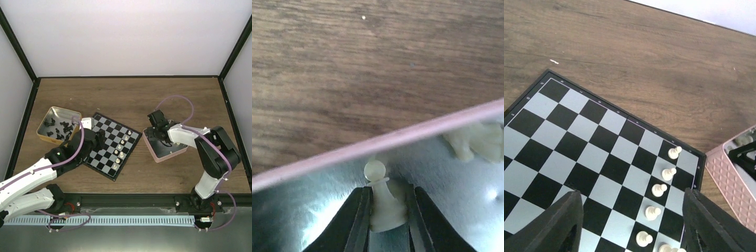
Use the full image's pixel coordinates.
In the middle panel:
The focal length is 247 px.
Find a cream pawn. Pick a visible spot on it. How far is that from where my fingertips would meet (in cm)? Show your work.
Where the fingertips would meet: at (387, 202), depth: about 9.5 cm
Cream pawn: at (385, 209), depth: about 9.0 cm
Forward = object depth - fingertip depth = 9.0 - 9.5 = -0.5 cm
Right of the fingertips: about -0.1 cm
Down from the fingertips: about 0.1 cm
Total distance = sqrt(forward^2 + right^2 + down^2) = sqrt((-0.5)^2 + (-0.1)^2 + 0.1^2) = 0.5 cm
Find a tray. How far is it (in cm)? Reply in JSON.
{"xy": [434, 131], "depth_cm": 10.2}
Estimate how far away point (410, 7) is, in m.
0.109
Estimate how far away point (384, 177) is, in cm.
9.7
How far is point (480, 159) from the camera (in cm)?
10.1
